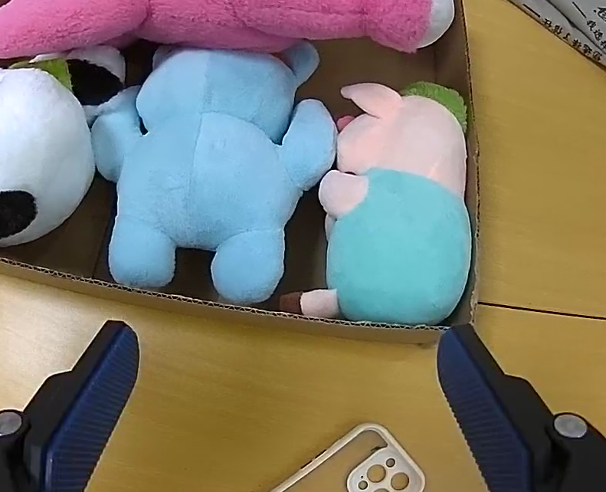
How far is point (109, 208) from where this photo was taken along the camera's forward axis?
36.5 cm

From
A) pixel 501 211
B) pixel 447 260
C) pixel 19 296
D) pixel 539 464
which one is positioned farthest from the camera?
pixel 501 211

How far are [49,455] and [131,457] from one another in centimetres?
28.3

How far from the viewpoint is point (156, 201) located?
0.291 metres

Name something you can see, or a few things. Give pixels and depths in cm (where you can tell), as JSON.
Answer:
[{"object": "blue plush", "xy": [208, 175], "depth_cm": 28.9}, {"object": "shallow cardboard box", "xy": [208, 294]}, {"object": "panda", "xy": [1, 160], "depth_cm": 24.0}]

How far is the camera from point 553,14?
49.7 cm

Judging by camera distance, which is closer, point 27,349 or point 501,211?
point 27,349

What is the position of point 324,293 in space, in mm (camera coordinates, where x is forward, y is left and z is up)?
(301, -14, -30)

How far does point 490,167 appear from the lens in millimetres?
427

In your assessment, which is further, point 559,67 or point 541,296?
point 559,67

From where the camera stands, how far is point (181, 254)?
1.156ft

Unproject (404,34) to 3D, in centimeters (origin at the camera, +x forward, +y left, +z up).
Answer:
(26.1, -6.3, 12.6)

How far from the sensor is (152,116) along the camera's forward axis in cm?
32.2

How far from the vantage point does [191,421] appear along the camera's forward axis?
329 millimetres

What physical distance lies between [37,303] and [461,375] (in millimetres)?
343

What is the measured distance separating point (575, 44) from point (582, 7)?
2.10 inches

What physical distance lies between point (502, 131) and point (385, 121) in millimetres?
196

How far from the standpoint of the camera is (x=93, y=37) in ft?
0.905
